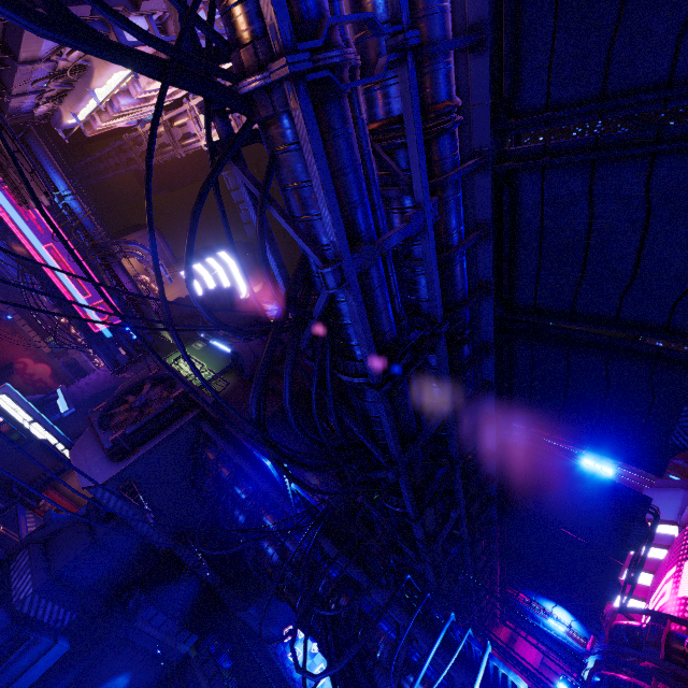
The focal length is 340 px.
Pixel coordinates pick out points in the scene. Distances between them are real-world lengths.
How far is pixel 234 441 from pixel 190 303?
27.7 meters

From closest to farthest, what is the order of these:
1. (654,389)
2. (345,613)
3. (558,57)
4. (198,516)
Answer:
1. (558,57)
2. (654,389)
3. (345,613)
4. (198,516)

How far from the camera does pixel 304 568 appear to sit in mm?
7711

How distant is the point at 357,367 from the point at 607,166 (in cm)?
597

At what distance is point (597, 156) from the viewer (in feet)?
20.0

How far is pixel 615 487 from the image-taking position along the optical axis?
10.5m

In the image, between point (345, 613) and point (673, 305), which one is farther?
point (345, 613)

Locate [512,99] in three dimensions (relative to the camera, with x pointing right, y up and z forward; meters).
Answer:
(3.25, 4.72, 6.64)

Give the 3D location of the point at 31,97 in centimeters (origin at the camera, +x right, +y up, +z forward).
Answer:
(-1516, 1198, 1670)

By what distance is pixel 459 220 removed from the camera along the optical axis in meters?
7.45

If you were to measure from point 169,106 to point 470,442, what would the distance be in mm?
74307

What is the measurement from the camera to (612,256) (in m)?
7.12

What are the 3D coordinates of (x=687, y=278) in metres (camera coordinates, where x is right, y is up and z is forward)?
(6.47, 1.23, 6.48)

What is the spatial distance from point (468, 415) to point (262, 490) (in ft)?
25.5

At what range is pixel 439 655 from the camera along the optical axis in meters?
7.74

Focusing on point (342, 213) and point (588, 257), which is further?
point (588, 257)

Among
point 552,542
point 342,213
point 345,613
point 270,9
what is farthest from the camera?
point 552,542

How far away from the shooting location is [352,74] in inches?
217

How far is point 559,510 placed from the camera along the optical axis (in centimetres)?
1284

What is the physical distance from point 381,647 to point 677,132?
12616mm

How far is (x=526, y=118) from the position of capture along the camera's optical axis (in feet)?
20.9

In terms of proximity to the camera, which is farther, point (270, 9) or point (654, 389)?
point (654, 389)

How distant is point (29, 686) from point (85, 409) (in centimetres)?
1995
